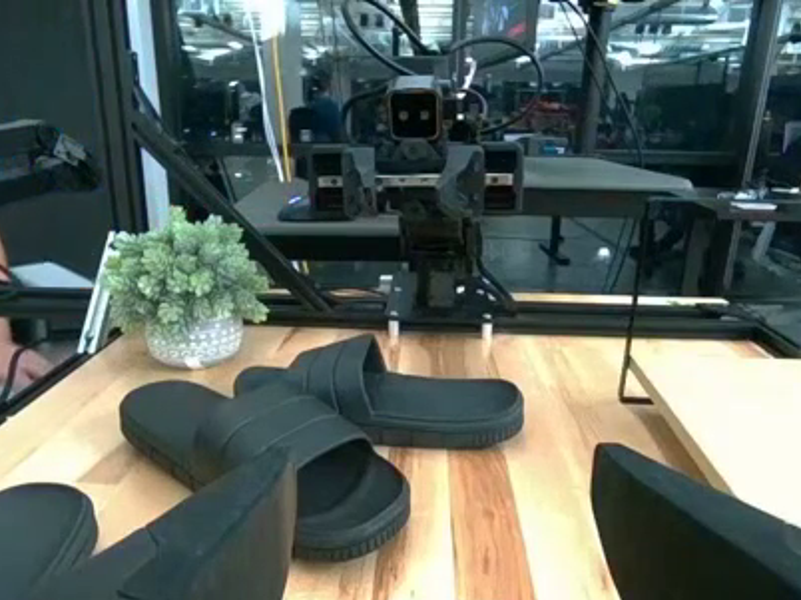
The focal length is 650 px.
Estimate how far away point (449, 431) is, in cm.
48.7
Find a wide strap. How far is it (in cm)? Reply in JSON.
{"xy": [273, 417], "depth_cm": 40.0}
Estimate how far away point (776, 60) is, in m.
3.213
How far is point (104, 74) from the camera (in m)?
0.680
